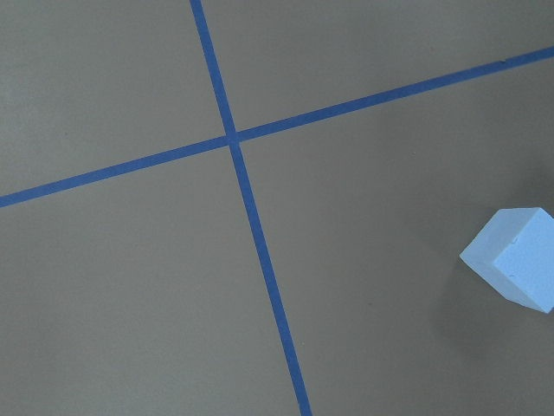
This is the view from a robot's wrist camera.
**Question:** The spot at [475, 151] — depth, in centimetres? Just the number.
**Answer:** 38.2

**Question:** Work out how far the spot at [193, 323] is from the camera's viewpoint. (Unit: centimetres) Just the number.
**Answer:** 38.1

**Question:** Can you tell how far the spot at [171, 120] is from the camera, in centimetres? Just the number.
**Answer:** 38.7

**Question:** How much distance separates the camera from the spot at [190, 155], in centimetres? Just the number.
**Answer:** 38.5

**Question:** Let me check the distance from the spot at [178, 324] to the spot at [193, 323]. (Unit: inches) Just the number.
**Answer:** 0.6

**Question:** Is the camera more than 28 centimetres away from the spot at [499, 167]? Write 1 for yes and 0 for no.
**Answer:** 1

